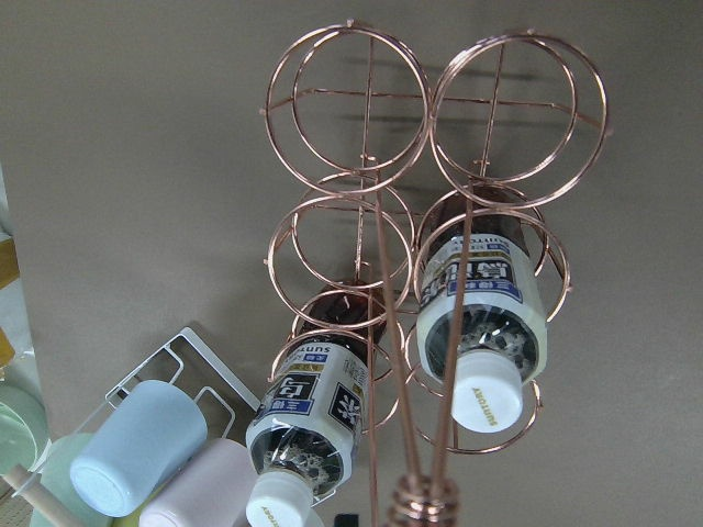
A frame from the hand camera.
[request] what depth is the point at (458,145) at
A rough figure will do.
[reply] 40 cm
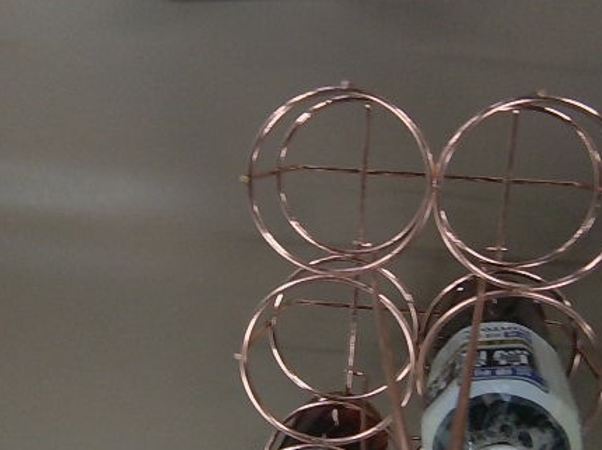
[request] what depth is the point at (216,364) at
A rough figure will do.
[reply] 54 cm
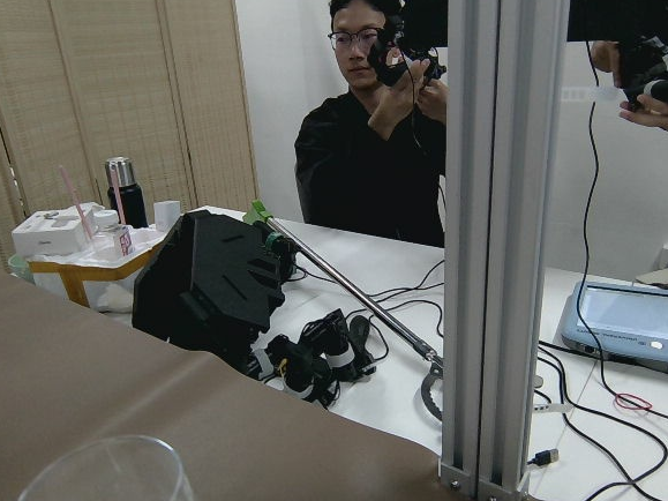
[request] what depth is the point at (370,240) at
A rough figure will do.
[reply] 128 cm
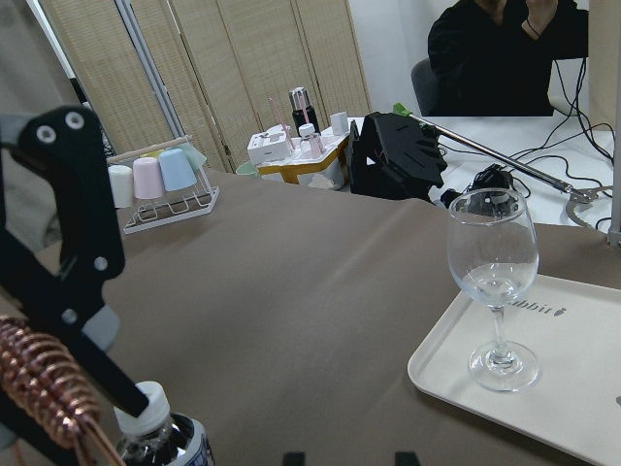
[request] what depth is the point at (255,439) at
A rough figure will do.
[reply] 49 cm
